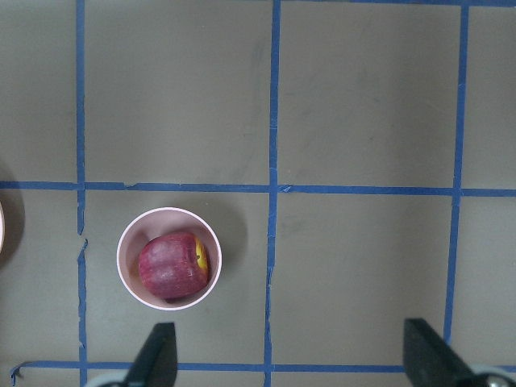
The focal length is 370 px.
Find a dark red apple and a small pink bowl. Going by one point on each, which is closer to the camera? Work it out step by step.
Dark red apple: at (172, 264), depth: about 41.5 cm
Small pink bowl: at (158, 222), depth: about 46.6 cm
Compare the depths: 41.5 < 46.6
Closer: dark red apple
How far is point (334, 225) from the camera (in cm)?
48.3
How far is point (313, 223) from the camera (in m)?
0.48
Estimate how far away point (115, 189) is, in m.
0.48
